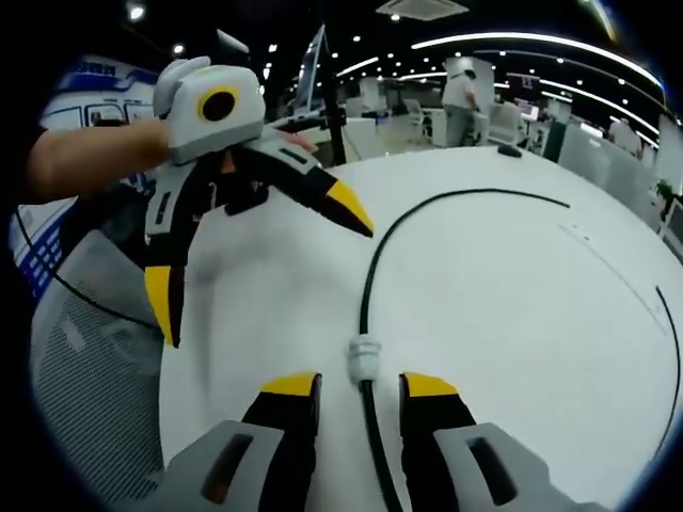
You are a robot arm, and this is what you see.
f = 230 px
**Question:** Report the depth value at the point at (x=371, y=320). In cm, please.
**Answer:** About 18.0cm

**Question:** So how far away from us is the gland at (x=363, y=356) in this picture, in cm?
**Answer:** About 14.2cm

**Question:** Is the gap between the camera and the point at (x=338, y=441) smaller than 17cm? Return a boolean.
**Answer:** True

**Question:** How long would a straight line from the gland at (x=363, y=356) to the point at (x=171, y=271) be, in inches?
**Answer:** About 5.3in

